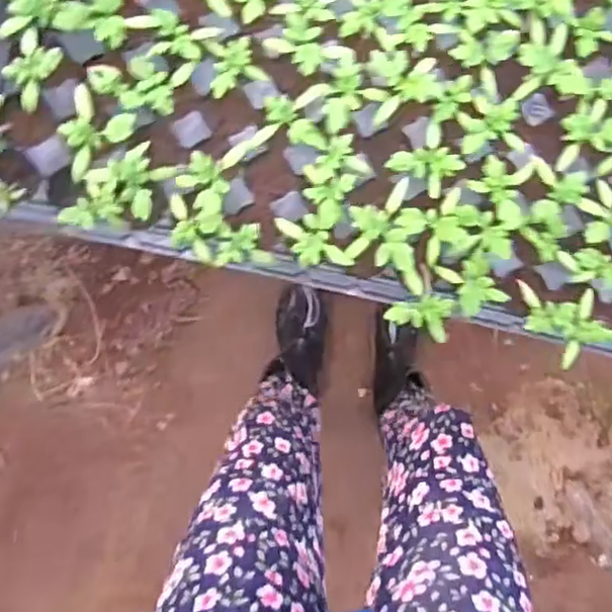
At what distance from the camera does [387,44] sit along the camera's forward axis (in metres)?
0.355

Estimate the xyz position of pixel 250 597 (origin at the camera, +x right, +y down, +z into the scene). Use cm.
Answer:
(-3.7, 22.0, 61.2)

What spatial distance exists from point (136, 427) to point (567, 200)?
1.065 meters

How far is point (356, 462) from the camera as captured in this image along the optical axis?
1269 mm

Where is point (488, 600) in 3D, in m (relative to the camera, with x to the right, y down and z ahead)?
(0.163, 0.239, 0.620)

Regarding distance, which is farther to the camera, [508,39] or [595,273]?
[595,273]

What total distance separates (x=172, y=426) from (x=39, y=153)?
3.134 feet

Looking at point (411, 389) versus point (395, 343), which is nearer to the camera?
point (411, 389)

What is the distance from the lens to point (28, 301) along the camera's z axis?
4.042 ft

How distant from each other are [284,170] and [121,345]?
0.869 metres

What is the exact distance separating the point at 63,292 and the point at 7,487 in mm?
337

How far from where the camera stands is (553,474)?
1.256 metres

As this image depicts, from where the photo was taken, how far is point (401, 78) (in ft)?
1.116

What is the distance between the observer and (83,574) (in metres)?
1.315

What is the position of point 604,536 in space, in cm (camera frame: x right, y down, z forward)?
(46.9, 33.8, 106.3)

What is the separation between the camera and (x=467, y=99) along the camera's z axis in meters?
0.361

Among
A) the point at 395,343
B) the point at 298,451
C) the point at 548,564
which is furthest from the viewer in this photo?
the point at 548,564

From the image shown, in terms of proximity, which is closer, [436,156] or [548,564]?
[436,156]

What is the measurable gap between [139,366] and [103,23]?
973 millimetres

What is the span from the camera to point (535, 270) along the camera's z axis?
0.425 m

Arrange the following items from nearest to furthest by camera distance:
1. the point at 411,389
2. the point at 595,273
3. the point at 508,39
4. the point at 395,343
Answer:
the point at 508,39
the point at 595,273
the point at 411,389
the point at 395,343

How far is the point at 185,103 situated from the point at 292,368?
0.723 metres

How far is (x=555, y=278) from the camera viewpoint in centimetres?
41.9
